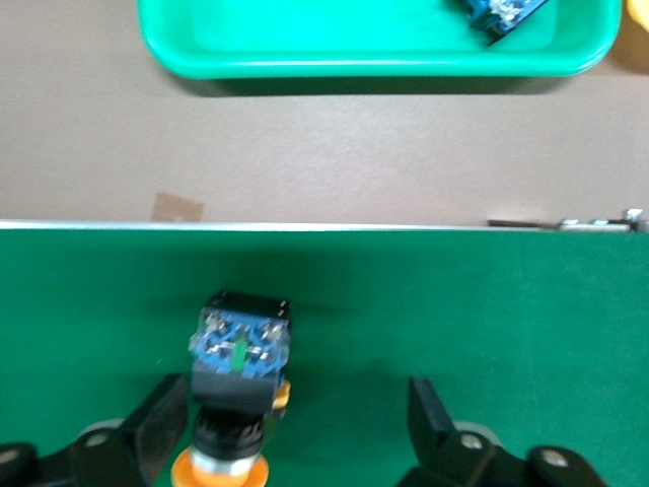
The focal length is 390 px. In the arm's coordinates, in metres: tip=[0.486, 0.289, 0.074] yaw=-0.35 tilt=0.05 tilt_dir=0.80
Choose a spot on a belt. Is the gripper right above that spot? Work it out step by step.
Belt: at (456, 305)
Going straight down, the gripper lands at: (302, 377)
Offset right in the picture ≈ 0.070 m
Offset up in the picture ≈ 0.031 m
Picture right, in the arm's axes = (cos(yaw), sin(yaw)) = (cos(-0.35), sin(-0.35)) = (0.939, -0.343)
Picture up, in the arm's axes = (-sin(yaw), cos(yaw)) = (0.343, 0.939)
Move = offset right · picture right + offset up · picture up = 0.070 · (0.939, -0.343) + 0.031 · (0.343, 0.939) = (0.076, 0.005) m
New position = tip + move = (0.486, 0.289) + (0.076, 0.005) = (0.562, 0.294) m
Length of the move = √(0.076² + 0.005²) = 0.076 m
Lined up (within 0.02 m)? 0.076 ≥ 0.02, so no
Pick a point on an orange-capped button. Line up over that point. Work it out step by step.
Orange-capped button: at (238, 370)
Going straight down, the gripper lands at: (302, 377)
Offset right in the picture ≈ -0.019 m
Offset up in the picture ≈ 0.020 m
Picture right, in the arm's axes = (cos(yaw), sin(yaw)) = (cos(-0.35), sin(-0.35)) = (0.939, -0.343)
Picture up, in the arm's axes = (-sin(yaw), cos(yaw)) = (0.343, 0.939)
Move = offset right · picture right + offset up · picture up = -0.019 · (0.939, -0.343) + 0.020 · (0.343, 0.939) = (-0.011, 0.025) m
New position = tip + move = (0.486, 0.289) + (-0.011, 0.025) = (0.475, 0.314) m
Length of the move = √((-0.011)² + 0.025²) = 0.027 m
Lined up before the move (within 0.02 m)? 0.027 ≥ 0.02, so no
